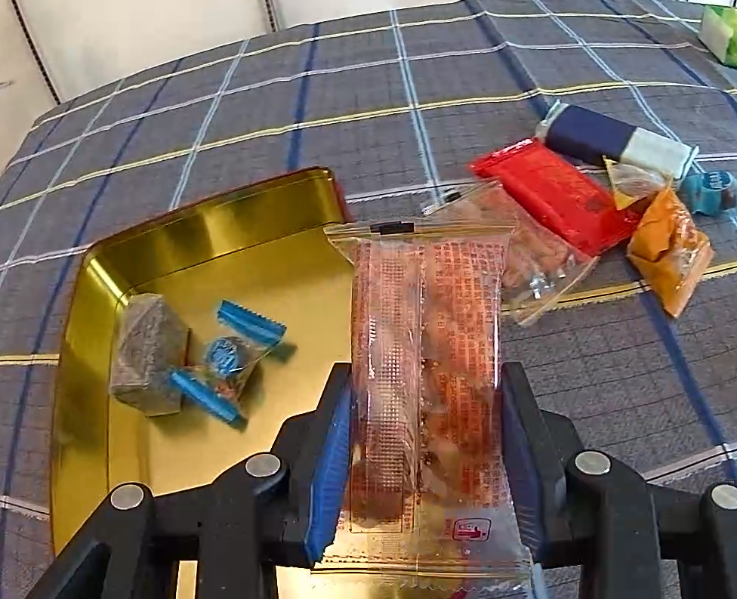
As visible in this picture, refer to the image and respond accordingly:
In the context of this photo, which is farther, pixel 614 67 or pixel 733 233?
pixel 614 67

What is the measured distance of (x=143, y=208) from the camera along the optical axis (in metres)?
0.361

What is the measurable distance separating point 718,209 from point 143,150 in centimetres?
51.2

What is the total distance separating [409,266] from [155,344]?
16.7 centimetres

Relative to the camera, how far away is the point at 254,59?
20.16 inches

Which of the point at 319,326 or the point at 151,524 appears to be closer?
the point at 151,524

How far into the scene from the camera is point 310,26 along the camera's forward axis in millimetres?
553

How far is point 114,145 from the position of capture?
1.475 ft

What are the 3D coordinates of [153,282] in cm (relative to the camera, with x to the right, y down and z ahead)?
(-15.0, -0.9, 29.9)

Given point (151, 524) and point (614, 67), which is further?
point (614, 67)

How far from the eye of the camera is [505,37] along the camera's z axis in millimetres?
443

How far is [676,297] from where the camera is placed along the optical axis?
0.215 metres

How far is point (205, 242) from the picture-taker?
29.0 cm

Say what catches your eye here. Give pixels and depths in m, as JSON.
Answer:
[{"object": "open gold metal tin", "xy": [191, 251], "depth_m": 0.292}, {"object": "flat red packet", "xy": [553, 194], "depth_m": 0.271}, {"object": "grey wrapped block", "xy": [149, 356], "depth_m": 0.221}, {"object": "blue-grey checked cloth", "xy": [735, 387], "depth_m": 0.185}, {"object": "orange packet", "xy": [670, 251], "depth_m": 0.212}]

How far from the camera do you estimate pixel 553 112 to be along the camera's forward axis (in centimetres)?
32.1

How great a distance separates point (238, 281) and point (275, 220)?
0.150 feet

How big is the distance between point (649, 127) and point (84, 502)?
47.1 centimetres

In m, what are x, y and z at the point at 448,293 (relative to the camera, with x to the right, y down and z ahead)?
(0.020, -0.001, 0.116)
